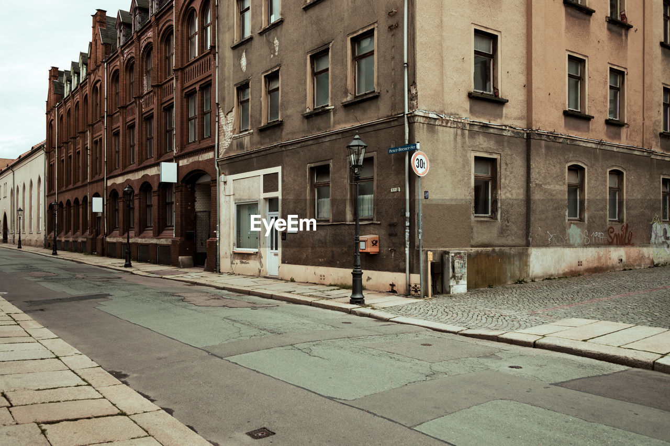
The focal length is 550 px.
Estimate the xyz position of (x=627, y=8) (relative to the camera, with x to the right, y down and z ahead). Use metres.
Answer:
(10.36, -7.59, 19.41)

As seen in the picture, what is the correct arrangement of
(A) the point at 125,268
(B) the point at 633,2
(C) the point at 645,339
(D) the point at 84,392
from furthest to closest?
(A) the point at 125,268 → (B) the point at 633,2 → (C) the point at 645,339 → (D) the point at 84,392

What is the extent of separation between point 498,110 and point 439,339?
8.71 metres

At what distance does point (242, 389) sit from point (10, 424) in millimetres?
2145

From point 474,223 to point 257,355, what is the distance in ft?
29.2

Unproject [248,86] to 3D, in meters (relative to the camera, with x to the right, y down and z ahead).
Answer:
(-3.25, -5.16, 20.70)

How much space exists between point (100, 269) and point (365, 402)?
22.9 meters

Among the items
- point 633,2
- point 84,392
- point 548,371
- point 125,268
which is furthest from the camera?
point 125,268

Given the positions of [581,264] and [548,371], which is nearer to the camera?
[548,371]

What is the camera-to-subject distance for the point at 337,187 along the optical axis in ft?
52.6

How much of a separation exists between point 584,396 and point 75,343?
7.09m

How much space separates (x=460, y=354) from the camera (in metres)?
7.61

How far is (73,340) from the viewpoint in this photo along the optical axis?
8656 mm

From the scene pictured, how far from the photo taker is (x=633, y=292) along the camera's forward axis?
44.0 feet

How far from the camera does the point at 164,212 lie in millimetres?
27938

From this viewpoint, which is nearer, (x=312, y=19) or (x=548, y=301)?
(x=548, y=301)

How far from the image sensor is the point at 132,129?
33250 millimetres

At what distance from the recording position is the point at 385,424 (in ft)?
15.6

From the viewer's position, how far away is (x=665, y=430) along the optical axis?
15.3 ft

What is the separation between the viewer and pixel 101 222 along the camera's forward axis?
37500mm

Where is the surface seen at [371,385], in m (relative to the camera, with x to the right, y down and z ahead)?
(0.40, 1.76, 5.93)

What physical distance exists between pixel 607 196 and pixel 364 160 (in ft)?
29.3

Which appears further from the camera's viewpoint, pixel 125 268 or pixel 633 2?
pixel 125 268
